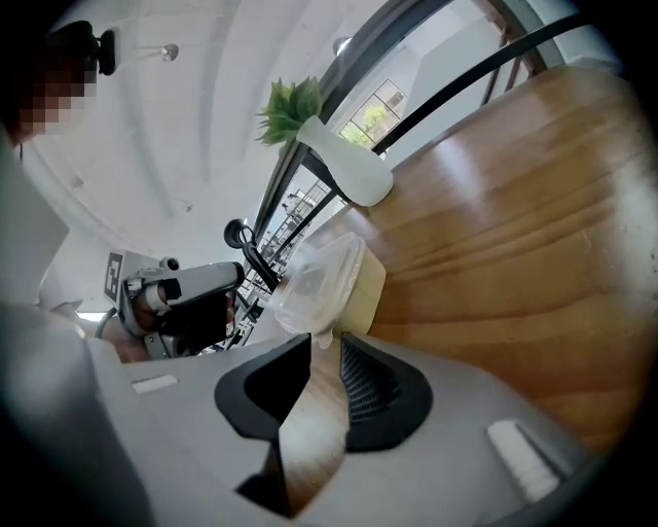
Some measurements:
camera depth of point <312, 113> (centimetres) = 22.1
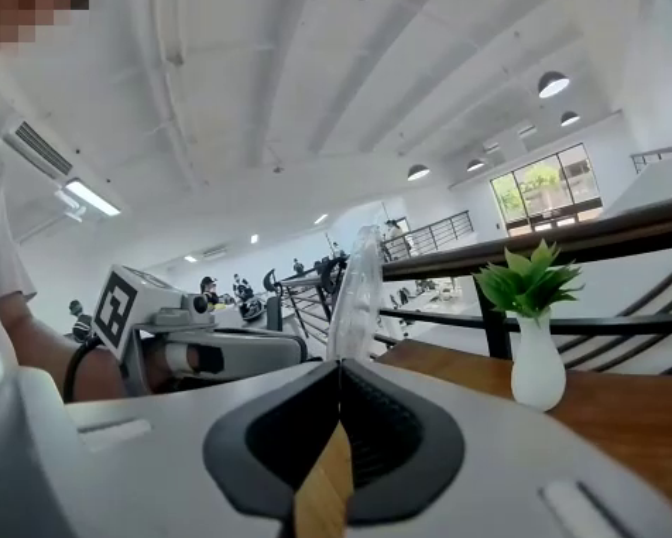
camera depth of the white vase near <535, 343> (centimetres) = 26.4
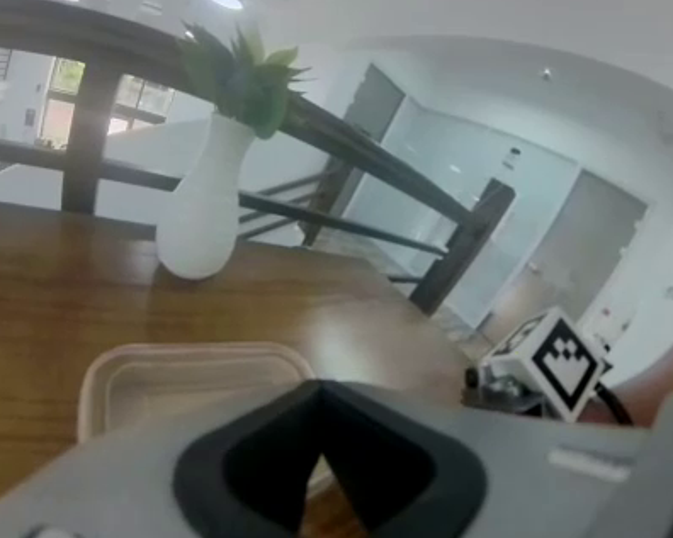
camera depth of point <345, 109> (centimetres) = 305.1
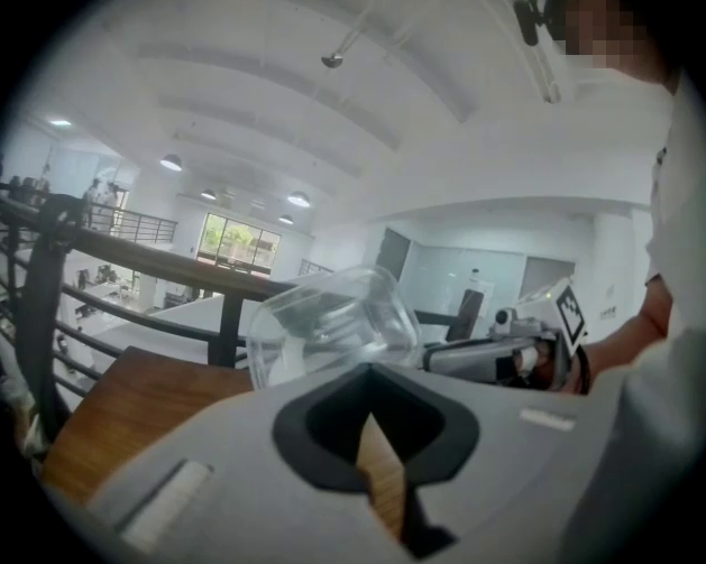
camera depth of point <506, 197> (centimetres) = 106.8
